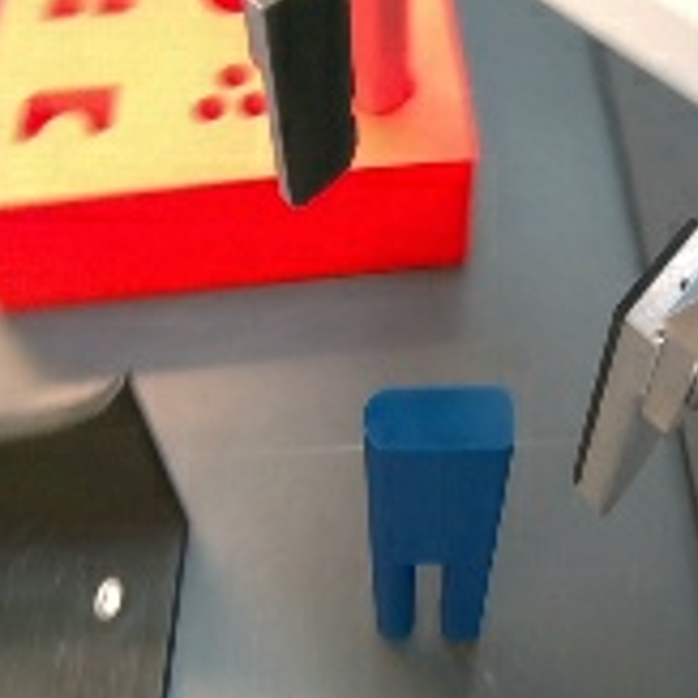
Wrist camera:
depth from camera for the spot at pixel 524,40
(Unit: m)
Roughly 0.422 meters.
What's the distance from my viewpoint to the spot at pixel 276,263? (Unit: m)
Roughly 0.327 meters.
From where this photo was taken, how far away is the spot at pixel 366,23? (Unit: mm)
Roughly 287 millimeters.
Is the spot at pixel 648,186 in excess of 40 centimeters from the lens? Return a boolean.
False
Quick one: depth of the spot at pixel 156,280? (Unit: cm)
Roughly 33.0 centimeters.
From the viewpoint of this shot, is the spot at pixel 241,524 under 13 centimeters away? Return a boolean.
False
